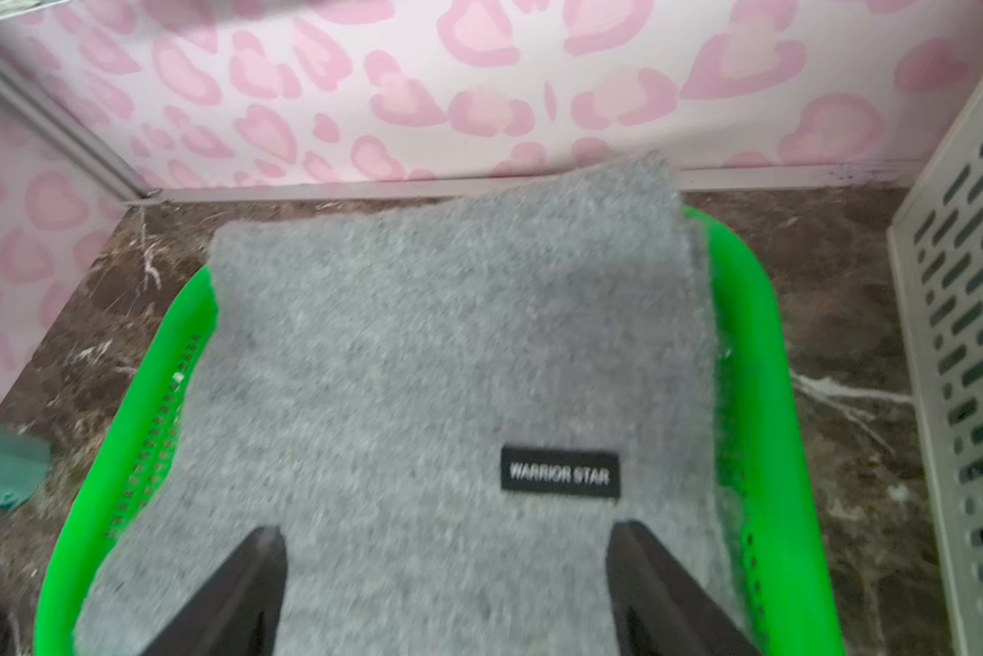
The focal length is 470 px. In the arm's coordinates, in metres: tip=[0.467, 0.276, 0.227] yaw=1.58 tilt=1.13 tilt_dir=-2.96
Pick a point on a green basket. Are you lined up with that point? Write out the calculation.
Green basket: at (763, 465)
Spot straight below the gripper: (543, 605)
Gap right in the picture ≈ 0.087 m
Gap up in the picture ≈ 0.041 m
Picture right, in the arm's axes = (cos(yaw), sin(yaw)) = (cos(1.58), sin(1.58)) = (-0.009, 1.000)
Picture up, in the arm's axes = (-sin(yaw), cos(yaw)) = (-1.000, -0.009)
Move = gap right * picture right + gap up * picture up = 0.087 * (-0.009, 1.000) + 0.041 * (-1.000, -0.009) = (-0.042, 0.087) m
Goal = tip + move = (0.467, 0.276) + (-0.042, 0.087) = (0.425, 0.363) m
Length of the move = sqrt((-0.042)^2 + 0.087^2) = 0.097 m
Lined up (within 0.02 m)? 0.097 >= 0.02, so no
